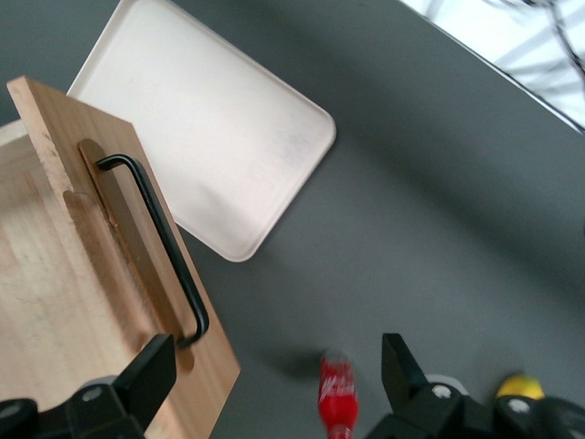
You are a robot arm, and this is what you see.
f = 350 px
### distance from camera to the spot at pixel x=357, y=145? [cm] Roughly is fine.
roughly 53cm

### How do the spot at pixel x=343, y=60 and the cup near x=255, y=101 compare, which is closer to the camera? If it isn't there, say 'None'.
None

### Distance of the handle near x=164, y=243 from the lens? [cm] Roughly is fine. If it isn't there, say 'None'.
roughly 25cm

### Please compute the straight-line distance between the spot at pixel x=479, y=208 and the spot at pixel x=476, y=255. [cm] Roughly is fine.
roughly 7cm

